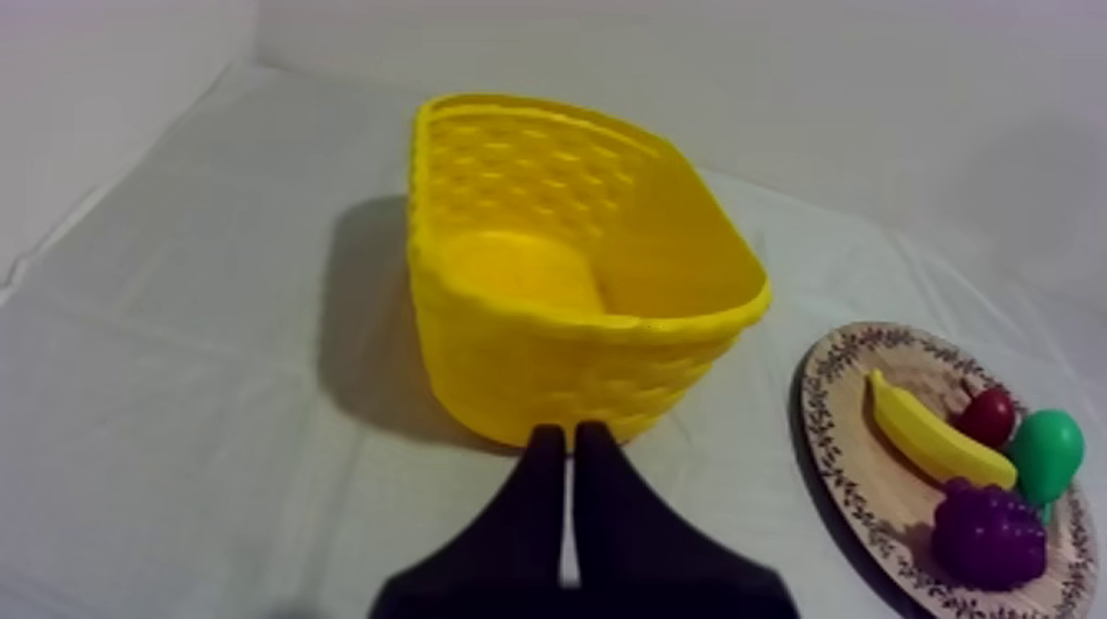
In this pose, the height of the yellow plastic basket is 11 centimetres.
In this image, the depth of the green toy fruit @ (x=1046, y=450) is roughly 40 centimetres.
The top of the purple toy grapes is 7 centimetres above the table.
